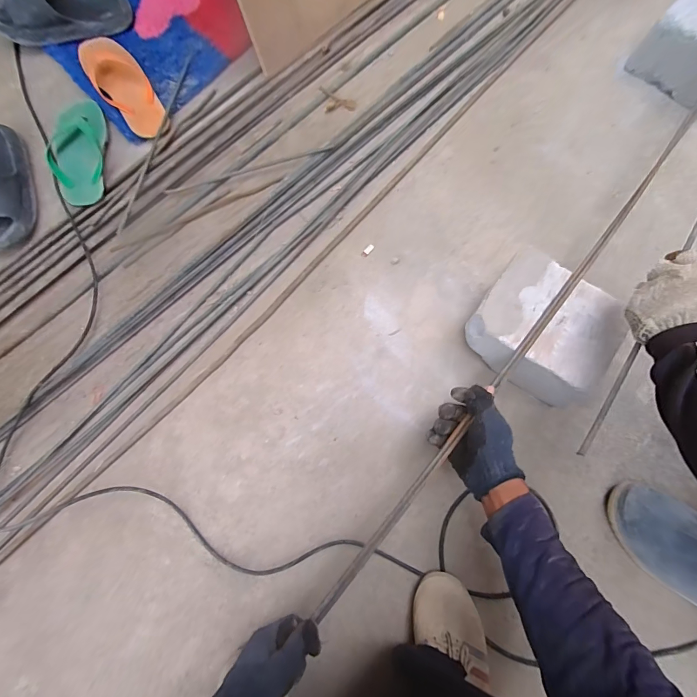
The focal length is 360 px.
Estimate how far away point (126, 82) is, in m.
0.715
